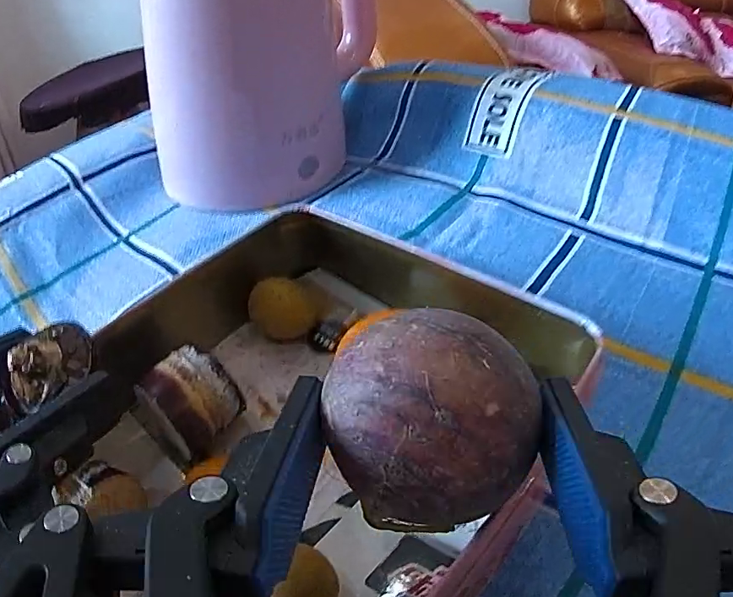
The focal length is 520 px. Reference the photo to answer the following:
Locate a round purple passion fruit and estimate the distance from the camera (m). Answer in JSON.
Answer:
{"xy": [431, 417], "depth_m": 0.095}

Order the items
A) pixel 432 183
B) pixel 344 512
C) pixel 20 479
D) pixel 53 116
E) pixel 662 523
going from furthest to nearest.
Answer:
1. pixel 53 116
2. pixel 432 183
3. pixel 344 512
4. pixel 20 479
5. pixel 662 523

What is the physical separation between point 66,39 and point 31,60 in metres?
0.17

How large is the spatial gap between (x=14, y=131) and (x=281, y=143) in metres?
1.99

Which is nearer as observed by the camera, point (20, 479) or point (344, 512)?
point (20, 479)

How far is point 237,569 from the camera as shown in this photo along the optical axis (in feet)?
0.22

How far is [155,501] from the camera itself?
16.8 cm

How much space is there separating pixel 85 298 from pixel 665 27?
6.998ft

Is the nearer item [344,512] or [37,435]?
[37,435]

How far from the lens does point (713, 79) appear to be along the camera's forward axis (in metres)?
1.46

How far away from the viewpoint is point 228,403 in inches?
7.06

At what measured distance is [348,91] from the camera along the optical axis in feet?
1.29

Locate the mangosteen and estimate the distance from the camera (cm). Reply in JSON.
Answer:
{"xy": [43, 362], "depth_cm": 13.6}

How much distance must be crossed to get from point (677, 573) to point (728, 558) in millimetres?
14

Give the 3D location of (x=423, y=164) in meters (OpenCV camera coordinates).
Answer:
(0.038, -0.090, 0.340)

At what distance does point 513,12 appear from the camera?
2.05m

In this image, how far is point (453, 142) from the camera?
1.085 feet

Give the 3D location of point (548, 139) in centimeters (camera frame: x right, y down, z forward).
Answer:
(10.9, -9.6, 28.8)

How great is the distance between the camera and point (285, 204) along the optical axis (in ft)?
1.07
